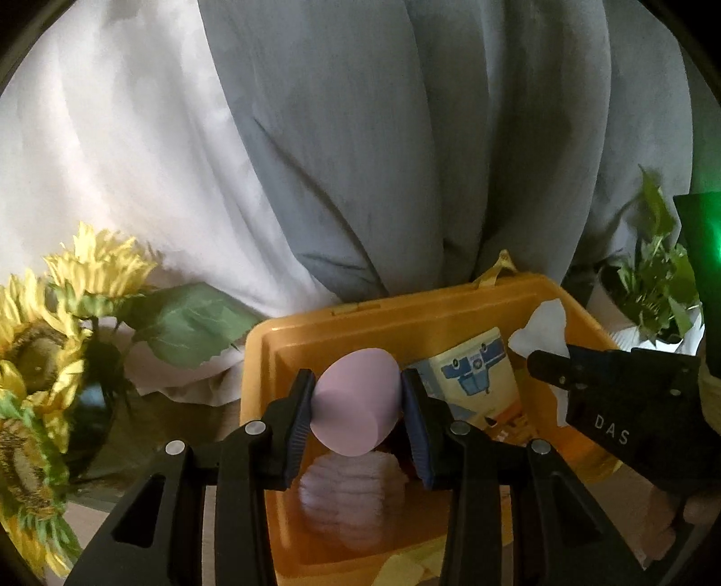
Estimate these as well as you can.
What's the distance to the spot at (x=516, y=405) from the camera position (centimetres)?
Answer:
24.0
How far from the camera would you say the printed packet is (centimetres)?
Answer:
24.4
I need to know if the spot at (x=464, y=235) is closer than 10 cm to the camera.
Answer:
no
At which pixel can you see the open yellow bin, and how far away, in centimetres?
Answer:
(x=315, y=329), 21.2 cm
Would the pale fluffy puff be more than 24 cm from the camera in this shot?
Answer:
no
